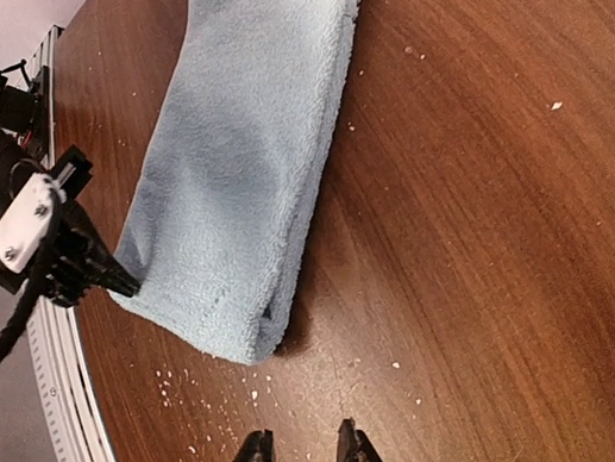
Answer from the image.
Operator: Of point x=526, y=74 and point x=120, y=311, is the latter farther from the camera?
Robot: Yes.
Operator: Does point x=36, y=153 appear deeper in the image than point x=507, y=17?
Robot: Yes.
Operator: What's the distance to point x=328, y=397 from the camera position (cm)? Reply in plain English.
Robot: The camera is separated from point x=328, y=397 by 20.5 cm.
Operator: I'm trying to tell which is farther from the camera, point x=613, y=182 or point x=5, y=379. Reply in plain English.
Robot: In terms of distance to the camera, between point x=613, y=182 and point x=5, y=379 the larger belongs to point x=5, y=379.
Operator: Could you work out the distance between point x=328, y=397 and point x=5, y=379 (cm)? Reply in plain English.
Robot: The direct distance between point x=328, y=397 and point x=5, y=379 works out to 52.7 cm.
